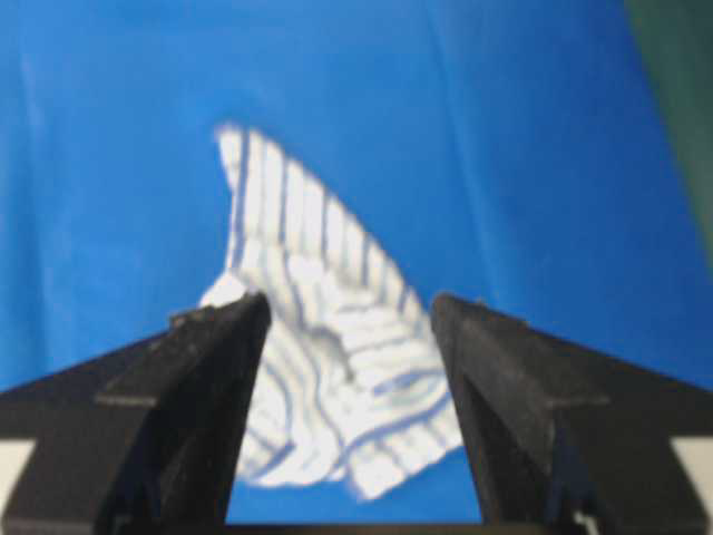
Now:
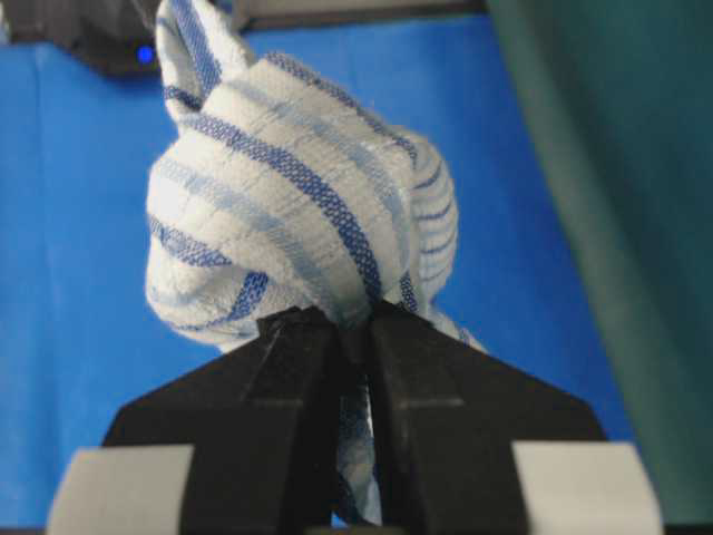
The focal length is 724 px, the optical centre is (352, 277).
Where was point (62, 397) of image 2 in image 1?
[59, 285]
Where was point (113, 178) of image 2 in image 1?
[119, 26]
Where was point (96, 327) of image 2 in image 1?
[98, 204]
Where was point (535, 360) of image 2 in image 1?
[624, 264]
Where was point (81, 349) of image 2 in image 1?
[81, 230]
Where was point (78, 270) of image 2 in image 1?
[77, 136]
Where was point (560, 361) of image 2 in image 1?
[655, 267]
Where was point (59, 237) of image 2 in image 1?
[55, 96]
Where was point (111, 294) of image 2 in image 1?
[117, 166]
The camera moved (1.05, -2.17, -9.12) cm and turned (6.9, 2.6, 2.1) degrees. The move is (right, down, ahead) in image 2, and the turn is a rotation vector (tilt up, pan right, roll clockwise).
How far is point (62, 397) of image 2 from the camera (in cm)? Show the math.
Same point in image 1: (59, 285)
Lens distortion: small
Corrected for the turn = (59, 285) rotated by (-6.9, -2.6, -2.1) degrees = (19, 385)
Disparity in x = 19 - 62 = -43 px
Pixels from centre = 19 - 352 = -333 px
Depth = (focal length · move right - pixels from centre · move ahead) / disparity = (724 · 1.05 - (-333) · (-9.12)) / (-43) = (760.2 - 3036.96) / (-43) = -2276.76 / (-43) = 52.9 cm
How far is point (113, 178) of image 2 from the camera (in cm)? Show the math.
Same point in image 1: (119, 26)
Lens distortion: small
Corrected for the turn = (119, 26) rotated by (-6.9, -2.6, -2.1) degrees = (83, 126)
Disparity in y = 126 - 178 = -52 px
Pixels from centre = 126 - 277 = -151 px
Depth = (focal length · move down - pixels from centre · move ahead) / disparity = (724 · (-2.17) - (-151) · (-9.12)) / (-52) = (-1571.08 - 1377.12) / (-52) = -2948.2 / (-52) = 56.7 cm
